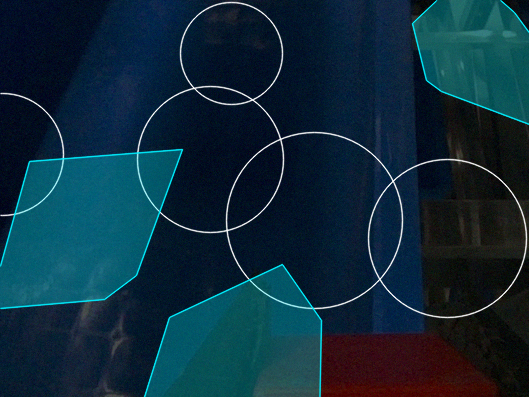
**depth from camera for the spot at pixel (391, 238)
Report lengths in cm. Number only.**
18.0

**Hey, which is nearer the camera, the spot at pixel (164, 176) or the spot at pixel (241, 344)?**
spot at pixel (241, 344)

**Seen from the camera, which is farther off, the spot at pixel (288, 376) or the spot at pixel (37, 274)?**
spot at pixel (37, 274)

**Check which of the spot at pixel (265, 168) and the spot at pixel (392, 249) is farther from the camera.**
spot at pixel (265, 168)

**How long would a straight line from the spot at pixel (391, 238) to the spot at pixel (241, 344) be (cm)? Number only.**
11.4

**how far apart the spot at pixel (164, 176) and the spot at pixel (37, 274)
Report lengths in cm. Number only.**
11.5

